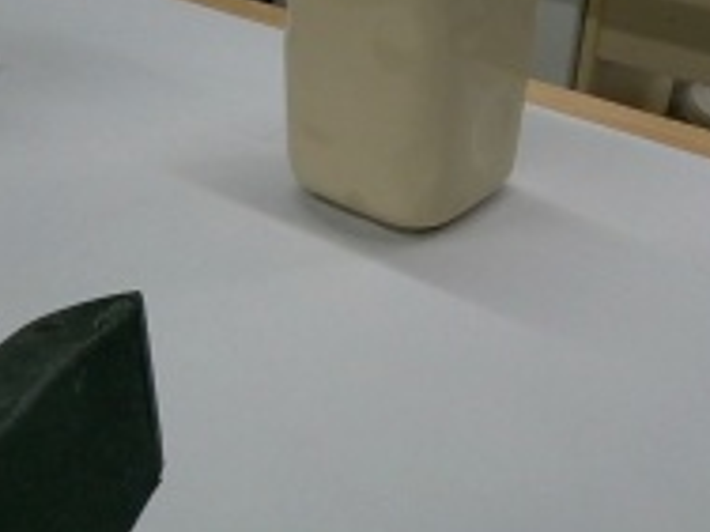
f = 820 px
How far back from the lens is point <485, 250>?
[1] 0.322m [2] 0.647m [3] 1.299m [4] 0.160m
1
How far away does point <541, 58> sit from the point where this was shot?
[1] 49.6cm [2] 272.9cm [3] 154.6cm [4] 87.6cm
3
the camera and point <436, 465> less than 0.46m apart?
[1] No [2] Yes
2
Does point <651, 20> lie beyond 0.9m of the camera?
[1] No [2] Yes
2
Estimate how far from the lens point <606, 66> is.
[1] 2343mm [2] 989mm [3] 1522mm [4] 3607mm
3
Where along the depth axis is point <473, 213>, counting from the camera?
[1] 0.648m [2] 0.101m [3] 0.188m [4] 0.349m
4
